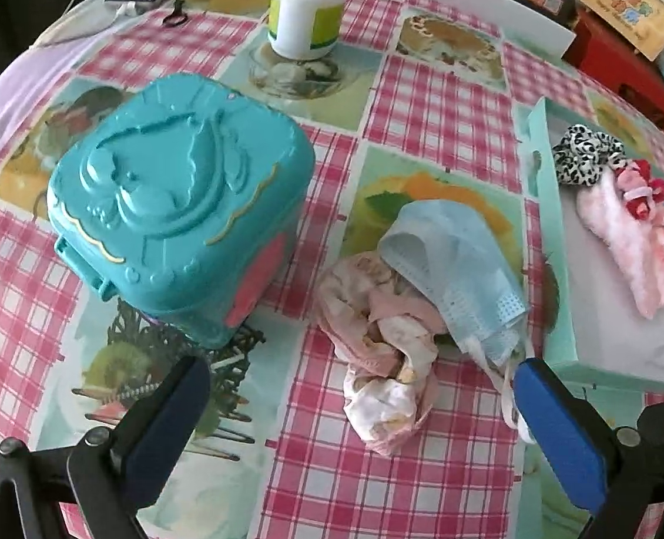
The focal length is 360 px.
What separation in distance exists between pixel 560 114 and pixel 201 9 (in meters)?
0.356

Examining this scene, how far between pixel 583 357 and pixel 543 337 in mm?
35

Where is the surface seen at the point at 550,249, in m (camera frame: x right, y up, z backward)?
(0.134, 0.012, -0.193)

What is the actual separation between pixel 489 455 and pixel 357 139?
0.204m

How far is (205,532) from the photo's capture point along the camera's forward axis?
120mm

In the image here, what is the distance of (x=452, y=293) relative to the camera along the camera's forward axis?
0.520 ft

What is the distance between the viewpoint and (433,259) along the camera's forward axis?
0.517 feet

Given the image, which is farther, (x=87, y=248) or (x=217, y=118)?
(x=217, y=118)

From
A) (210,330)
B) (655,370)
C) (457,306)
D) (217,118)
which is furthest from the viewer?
(655,370)

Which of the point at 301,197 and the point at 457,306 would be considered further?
the point at 457,306

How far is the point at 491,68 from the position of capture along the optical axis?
0.974 ft

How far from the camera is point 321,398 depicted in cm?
16.0

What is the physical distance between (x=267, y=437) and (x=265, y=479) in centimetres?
2.0

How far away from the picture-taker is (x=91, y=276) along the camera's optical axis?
89 mm

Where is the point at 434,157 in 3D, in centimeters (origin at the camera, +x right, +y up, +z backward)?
(6.8, 7.5, -22.8)

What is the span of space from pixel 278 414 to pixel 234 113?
125 millimetres

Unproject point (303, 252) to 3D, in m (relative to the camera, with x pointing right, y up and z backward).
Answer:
(-0.015, 0.009, -0.189)

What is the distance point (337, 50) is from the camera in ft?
0.886

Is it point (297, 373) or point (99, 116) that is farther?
point (99, 116)

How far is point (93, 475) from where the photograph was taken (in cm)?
5.4

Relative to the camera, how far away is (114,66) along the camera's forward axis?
222mm

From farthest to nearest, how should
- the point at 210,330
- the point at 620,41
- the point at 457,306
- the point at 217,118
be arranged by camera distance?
1. the point at 620,41
2. the point at 457,306
3. the point at 210,330
4. the point at 217,118

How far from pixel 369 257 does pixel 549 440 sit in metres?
0.114
